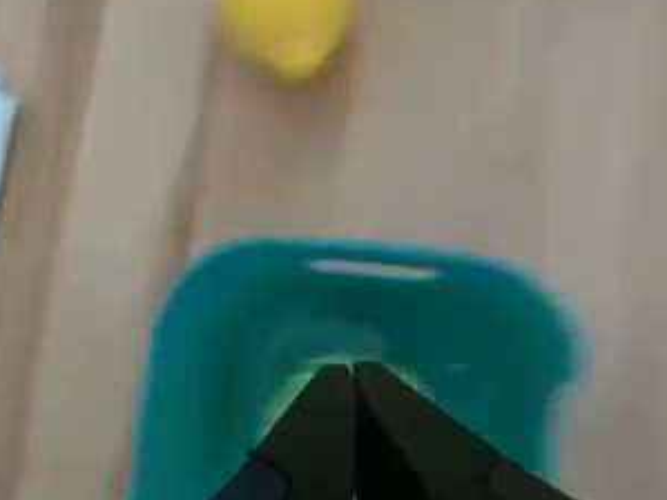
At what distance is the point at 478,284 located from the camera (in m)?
0.187

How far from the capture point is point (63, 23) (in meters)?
0.259

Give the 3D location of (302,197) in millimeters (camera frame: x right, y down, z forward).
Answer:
(-11, -17, 239)

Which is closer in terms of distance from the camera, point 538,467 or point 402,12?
point 538,467

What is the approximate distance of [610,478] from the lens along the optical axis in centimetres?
21.6

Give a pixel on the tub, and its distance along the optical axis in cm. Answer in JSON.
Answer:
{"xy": [340, 311], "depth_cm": 22.4}

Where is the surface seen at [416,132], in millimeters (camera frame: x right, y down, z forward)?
(26, -38, 238)

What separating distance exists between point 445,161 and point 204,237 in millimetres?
83

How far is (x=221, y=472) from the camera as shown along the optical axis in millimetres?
216

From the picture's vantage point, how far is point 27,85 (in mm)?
256

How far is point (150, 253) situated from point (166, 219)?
0.041ft

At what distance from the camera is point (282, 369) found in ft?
0.744

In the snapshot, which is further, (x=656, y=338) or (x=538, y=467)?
(x=656, y=338)

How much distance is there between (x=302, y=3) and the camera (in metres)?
0.213

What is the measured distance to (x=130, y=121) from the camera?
0.250m

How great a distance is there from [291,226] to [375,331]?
4.4 centimetres

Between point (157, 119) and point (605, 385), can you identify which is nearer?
point (605, 385)

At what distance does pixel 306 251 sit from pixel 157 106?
0.341ft
